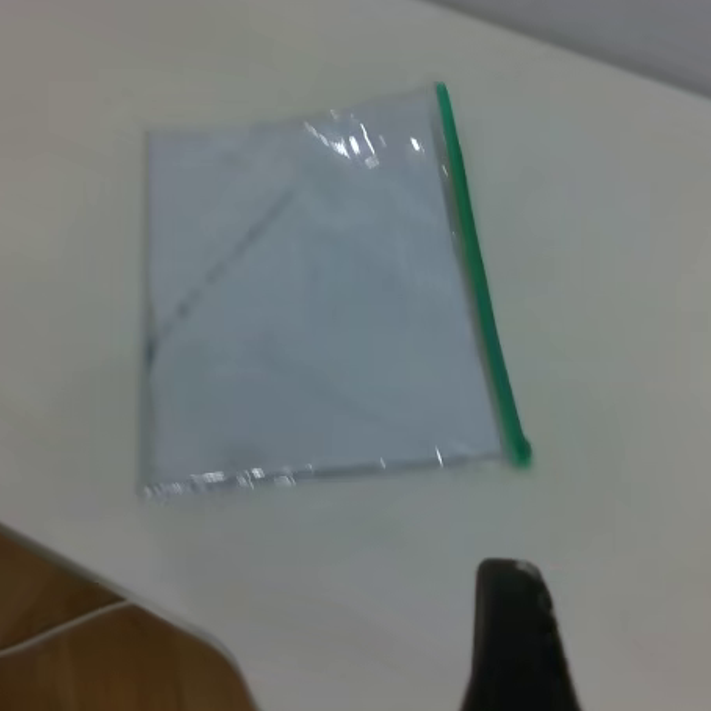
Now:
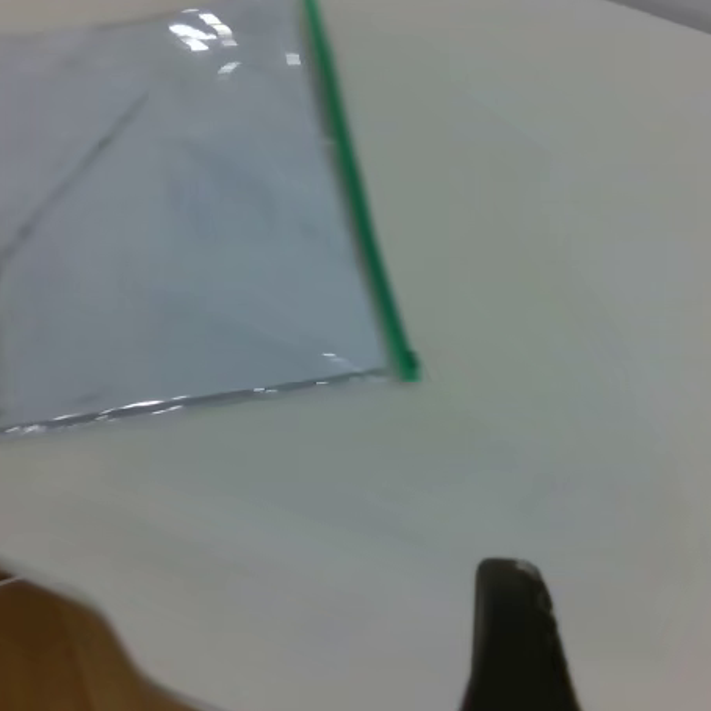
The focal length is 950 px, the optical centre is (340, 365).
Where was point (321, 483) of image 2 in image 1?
[433, 558]
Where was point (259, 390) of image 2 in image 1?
[382, 464]
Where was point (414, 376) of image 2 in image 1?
[526, 463]
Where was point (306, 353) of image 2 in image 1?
[424, 435]
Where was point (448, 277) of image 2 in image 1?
[560, 372]
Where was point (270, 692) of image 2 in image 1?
out of view
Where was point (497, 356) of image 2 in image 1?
[603, 450]
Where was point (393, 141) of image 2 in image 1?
[515, 239]
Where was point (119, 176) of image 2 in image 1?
[266, 262]
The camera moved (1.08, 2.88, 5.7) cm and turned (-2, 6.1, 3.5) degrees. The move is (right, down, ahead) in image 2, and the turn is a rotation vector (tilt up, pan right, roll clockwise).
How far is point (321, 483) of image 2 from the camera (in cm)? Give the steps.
Same point in image 1: (433, 558)
Lens distortion: small
With the camera's turn undone = (433, 558) rotated by (2, -6.1, -3.5) degrees = (342, 520)
Disparity in y = 520 - 483 = 37 px
Pixels from centre = 520 - 365 = 155 px
Depth = (focal length * move down - pixels from centre * move ahead) / disparity = (950 * 2.88 - 155 * 5.7) / 37 = (2736 - 883.5) / 37 = 1852.5 / 37 = 50.1 cm
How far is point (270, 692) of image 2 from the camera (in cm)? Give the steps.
Same point in image 1: out of view, so can't triangulate
Estimated depth ≈ 44.5 cm
